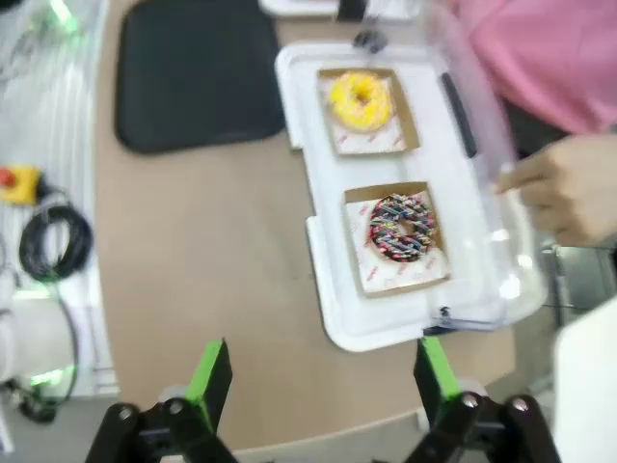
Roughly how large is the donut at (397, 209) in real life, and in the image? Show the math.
Physical size ~ 8.1 cm
Opposite edges: (402, 195), (402, 261)
Apparent size = 261 - 195 = 66 px
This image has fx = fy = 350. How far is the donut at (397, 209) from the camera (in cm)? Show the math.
Depth = focal length * physical size / apparent size = 350 * 8.1 / 66 = 43.0 cm
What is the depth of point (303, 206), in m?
0.441
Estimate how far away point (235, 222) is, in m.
0.436
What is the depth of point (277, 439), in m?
0.388
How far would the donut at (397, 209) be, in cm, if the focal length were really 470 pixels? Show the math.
Depth = focal length * physical size / apparent size = 470 * 8.1 / 66 = 57.7 cm
